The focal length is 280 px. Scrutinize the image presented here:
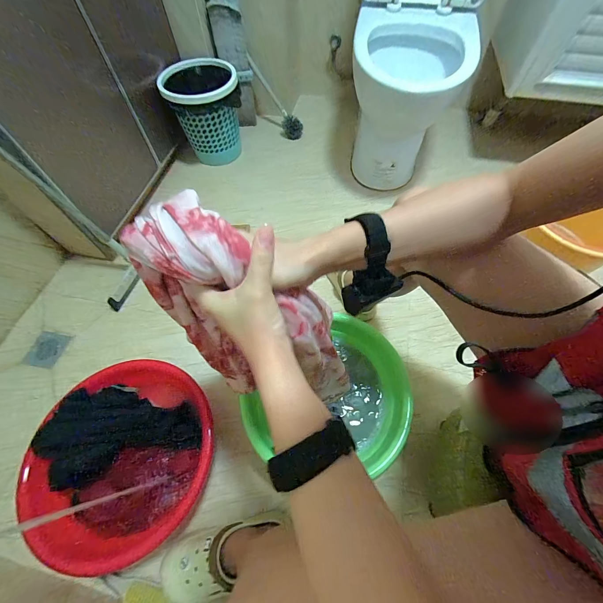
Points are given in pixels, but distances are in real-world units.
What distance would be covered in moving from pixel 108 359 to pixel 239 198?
71.4 centimetres

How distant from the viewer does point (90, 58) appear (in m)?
0.711

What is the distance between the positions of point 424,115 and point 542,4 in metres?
0.668

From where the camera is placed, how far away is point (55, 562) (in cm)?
47.1

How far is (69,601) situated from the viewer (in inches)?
19.65

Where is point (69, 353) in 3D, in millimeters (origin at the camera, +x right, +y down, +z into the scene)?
(-651, 147, 785)

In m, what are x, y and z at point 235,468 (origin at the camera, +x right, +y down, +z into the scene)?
(-0.152, 0.383, 0.642)

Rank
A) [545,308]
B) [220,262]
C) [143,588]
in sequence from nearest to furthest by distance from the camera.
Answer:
1. [220,262]
2. [545,308]
3. [143,588]

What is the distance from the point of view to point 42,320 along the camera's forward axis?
81.8 centimetres

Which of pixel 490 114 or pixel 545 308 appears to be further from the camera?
pixel 490 114

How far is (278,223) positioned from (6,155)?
676mm

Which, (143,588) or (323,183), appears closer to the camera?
(143,588)

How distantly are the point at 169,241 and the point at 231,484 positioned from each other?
0.610 m

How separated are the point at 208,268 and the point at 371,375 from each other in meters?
0.552

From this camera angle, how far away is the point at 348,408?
2.151 feet

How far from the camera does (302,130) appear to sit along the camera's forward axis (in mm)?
1201

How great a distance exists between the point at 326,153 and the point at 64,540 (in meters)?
1.369

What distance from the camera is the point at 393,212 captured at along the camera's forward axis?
29.3cm

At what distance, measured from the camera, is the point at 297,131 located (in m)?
1.184

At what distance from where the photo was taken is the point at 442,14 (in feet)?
2.756

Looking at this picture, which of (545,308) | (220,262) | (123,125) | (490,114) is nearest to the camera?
(220,262)

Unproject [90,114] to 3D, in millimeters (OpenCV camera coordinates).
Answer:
(-627, -554, 831)

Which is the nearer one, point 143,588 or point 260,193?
point 143,588
